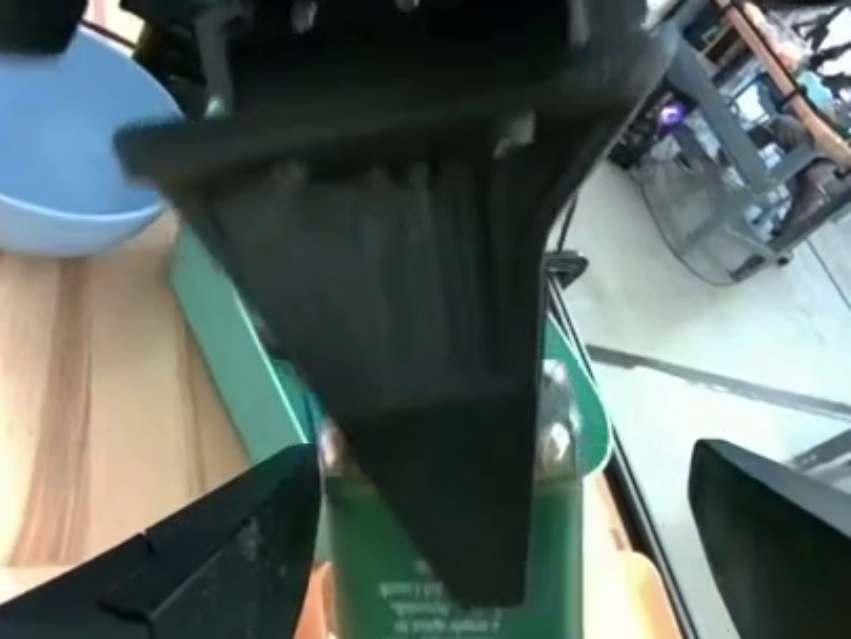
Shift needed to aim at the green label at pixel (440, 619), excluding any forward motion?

left by 1.3 cm, down by 2.3 cm

